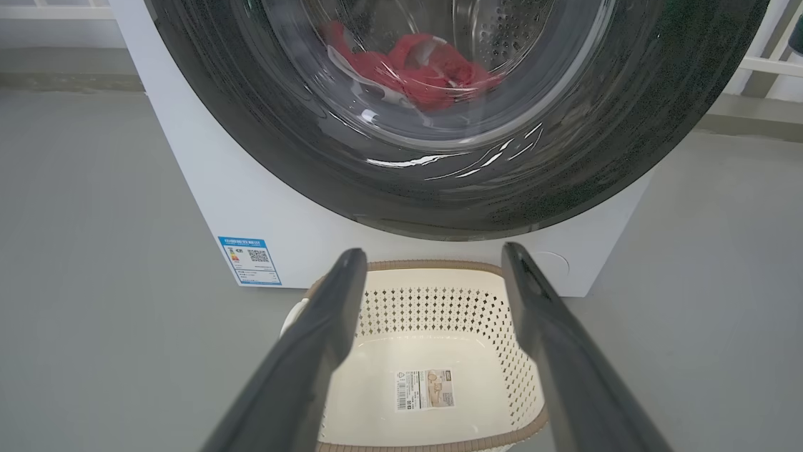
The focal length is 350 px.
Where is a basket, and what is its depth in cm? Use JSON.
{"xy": [436, 348], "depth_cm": 50.2}
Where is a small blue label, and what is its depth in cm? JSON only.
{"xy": [246, 252], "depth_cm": 48.9}
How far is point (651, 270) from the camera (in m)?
0.65
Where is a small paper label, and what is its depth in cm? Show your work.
Position in the image: (424, 387)
Edges: (394, 392), (453, 387)
Size in the image = √((453 − 394)² + (392 − 387)²) = 59 px
Real size ≈ 7.7 cm
Depth = focal length × real size ÷ size in the image = 350 × 7.7 ÷ 59 = 45.7 cm
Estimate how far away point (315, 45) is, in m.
0.37
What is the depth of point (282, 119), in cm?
33.7
